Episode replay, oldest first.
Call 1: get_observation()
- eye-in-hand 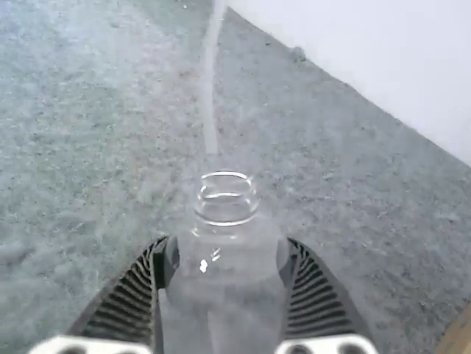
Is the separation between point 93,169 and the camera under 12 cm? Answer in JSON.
{"value": false}
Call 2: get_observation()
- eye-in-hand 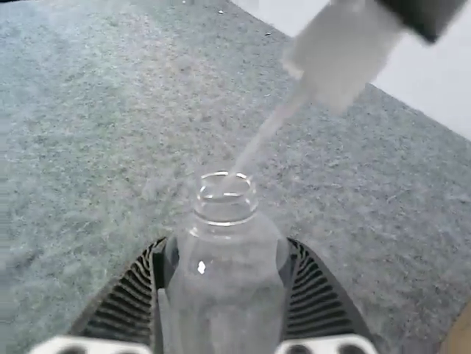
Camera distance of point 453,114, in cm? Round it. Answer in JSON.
{"value_cm": 40}
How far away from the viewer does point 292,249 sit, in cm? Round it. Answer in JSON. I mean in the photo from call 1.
{"value_cm": 13}
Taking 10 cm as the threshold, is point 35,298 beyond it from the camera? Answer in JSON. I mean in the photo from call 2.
{"value": true}
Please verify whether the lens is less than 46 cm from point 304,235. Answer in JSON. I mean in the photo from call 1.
{"value": true}
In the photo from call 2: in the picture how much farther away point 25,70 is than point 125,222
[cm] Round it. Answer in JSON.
{"value_cm": 9}
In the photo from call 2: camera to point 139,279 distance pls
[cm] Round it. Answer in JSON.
{"value_cm": 8}
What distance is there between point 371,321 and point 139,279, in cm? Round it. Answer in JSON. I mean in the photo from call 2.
{"value_cm": 18}
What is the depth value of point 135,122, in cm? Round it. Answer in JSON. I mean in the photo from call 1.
{"value_cm": 31}
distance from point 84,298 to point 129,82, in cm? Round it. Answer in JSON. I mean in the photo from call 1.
{"value_cm": 22}
